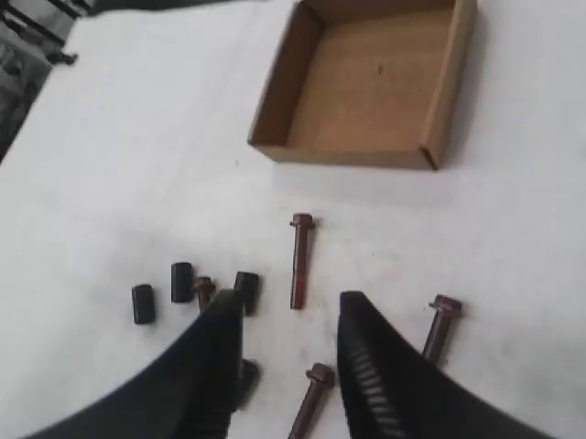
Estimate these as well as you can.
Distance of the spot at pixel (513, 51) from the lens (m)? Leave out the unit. 0.325
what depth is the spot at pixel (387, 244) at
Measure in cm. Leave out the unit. 31.7
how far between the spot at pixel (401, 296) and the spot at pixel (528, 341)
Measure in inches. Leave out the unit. 3.0
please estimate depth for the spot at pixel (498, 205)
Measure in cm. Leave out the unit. 28.8
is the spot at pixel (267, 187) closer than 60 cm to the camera yes
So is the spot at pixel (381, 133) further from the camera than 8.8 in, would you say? yes
